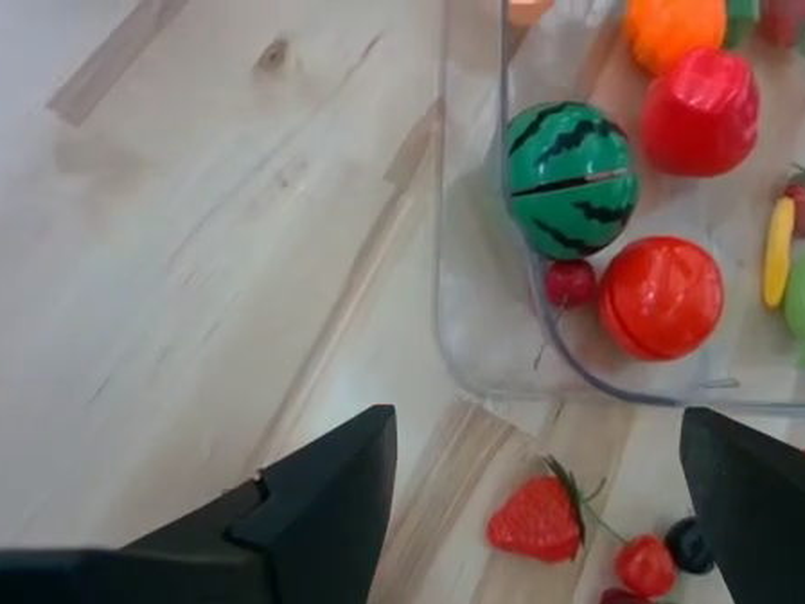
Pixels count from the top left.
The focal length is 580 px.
### If the small red berry at pixel column 568, row 281 must end up exactly halfway across the photo, which way does it travel, left or right?
(A) right
(B) left
B

### Viewed in portrait after a clockwise quarter-turn, does the small red berry at pixel column 568, row 281 lie toward the bottom or top?
(A) bottom
(B) top
A

